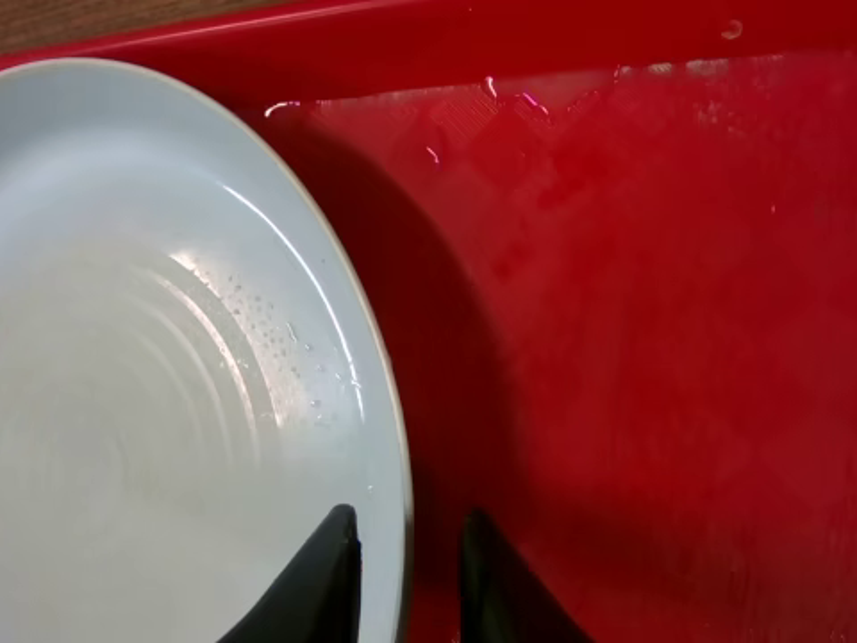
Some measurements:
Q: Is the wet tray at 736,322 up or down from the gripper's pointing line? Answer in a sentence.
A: In gripper coordinates, pointing straight at the wet tray at 736,322 requires the gripper to move up.
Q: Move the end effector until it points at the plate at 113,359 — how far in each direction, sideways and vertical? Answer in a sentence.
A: The offset is 7.0 cm to the left and 0.6 cm up.
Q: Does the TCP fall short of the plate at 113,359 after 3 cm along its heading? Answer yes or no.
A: yes
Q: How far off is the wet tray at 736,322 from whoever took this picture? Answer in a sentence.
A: It's 9.8 cm away.
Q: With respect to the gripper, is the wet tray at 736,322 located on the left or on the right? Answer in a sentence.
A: For the wet tray at 736,322, it's right.
